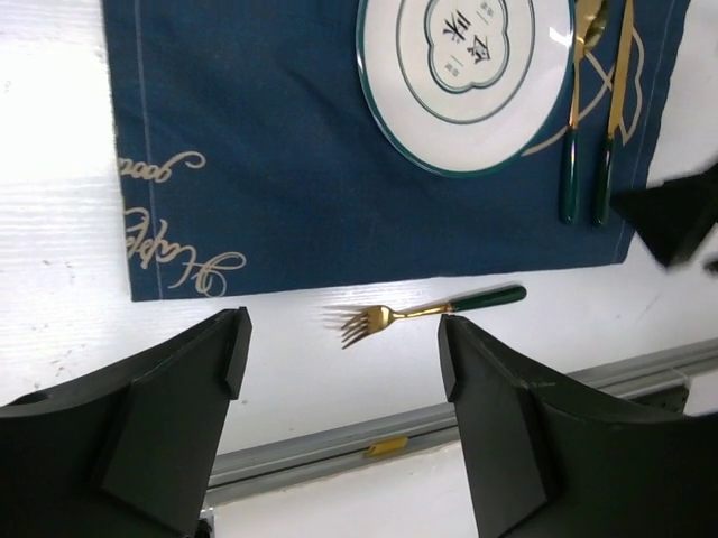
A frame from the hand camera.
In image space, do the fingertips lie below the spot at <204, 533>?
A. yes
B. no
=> B.
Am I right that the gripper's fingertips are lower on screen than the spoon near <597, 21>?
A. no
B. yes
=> B.
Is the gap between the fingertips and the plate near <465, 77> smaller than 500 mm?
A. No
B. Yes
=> B.
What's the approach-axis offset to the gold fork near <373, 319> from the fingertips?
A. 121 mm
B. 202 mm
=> A.
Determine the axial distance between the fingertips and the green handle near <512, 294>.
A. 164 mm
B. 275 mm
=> A.
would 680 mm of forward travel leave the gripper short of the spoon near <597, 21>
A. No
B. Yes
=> A.
